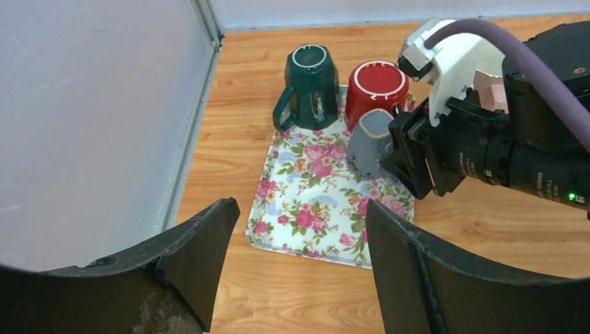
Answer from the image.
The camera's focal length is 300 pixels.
What's the additional depth of the point at <506, 20> compared with the point at <37, 60>? Round it.

Around 30 centimetres

Compute the norm of the vector from the point at <531, 17> to the point at <232, 248>. Round it.

Around 70 centimetres

Range to the point at <313, 154>? Round it.

Around 46 centimetres

The point at <319, 21> is it farther from camera than the point at <267, 264>?

Yes

Report the depth value at the point at <531, 17>. Round it.

Around 58 centimetres

Work out how far the point at <232, 248> is from the camera's viewpoint. Round it.

Around 41 centimetres

